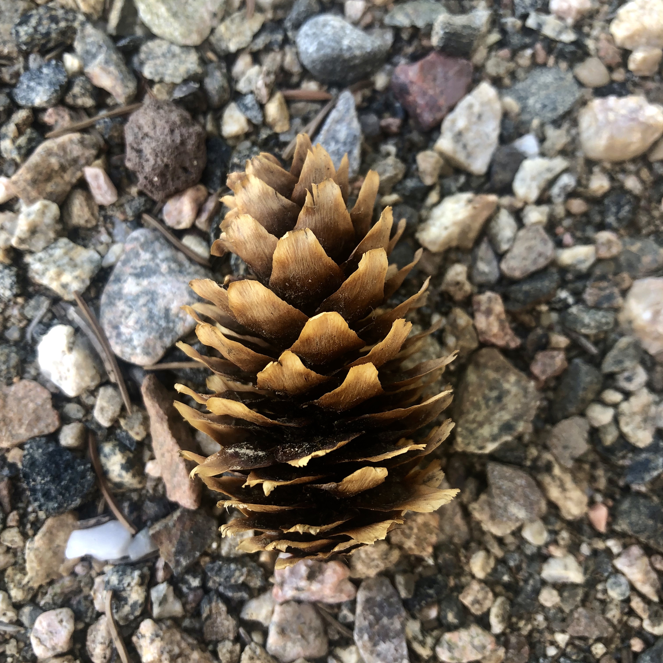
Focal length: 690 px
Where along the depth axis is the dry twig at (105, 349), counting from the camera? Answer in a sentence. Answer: From the viewpoint of this photo, the dry twig at (105, 349) is 93 mm away.
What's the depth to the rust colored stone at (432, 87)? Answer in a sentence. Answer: The rust colored stone at (432, 87) is at a depth of 95 mm.
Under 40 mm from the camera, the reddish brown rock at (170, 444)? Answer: no
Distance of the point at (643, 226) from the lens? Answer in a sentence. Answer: From the viewpoint of this photo, the point at (643, 226) is 94 mm away.
